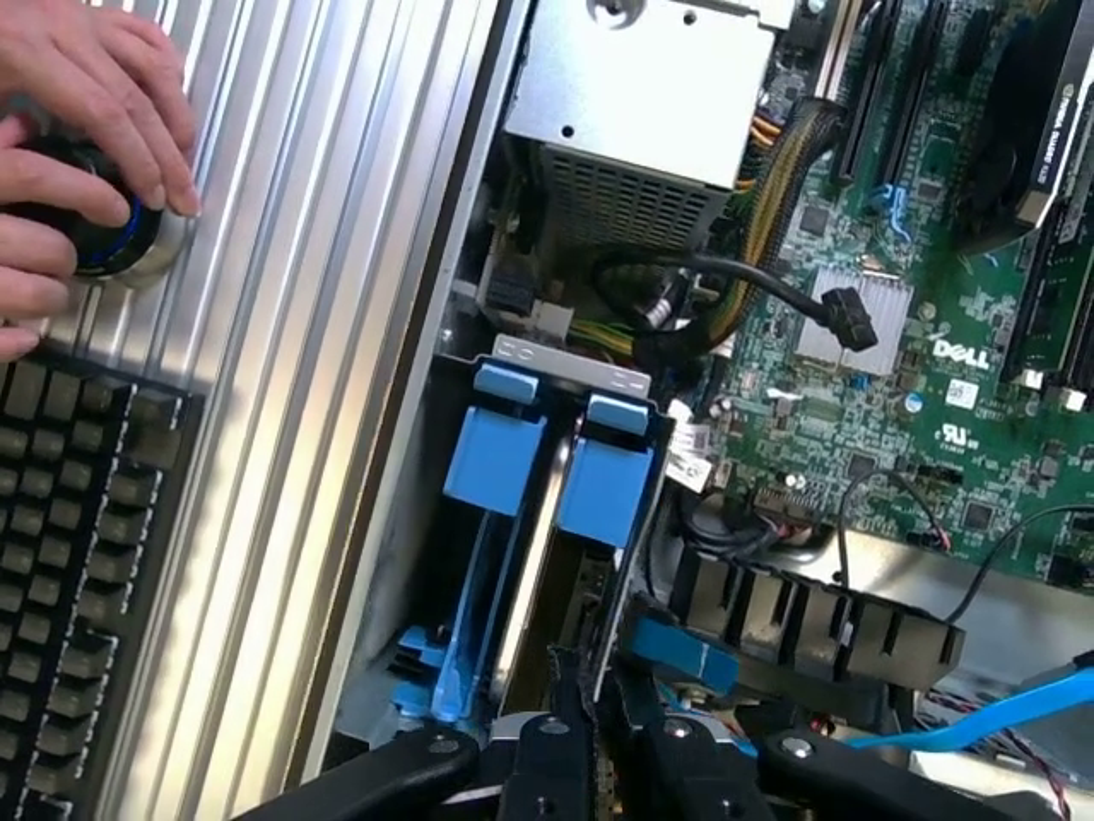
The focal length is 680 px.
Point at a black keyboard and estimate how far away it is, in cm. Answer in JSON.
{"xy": [96, 440], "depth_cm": 32.0}
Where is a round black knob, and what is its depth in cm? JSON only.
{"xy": [108, 252], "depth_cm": 32.8}
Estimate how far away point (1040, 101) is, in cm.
25.3
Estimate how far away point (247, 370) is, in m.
0.355
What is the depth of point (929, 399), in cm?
31.5
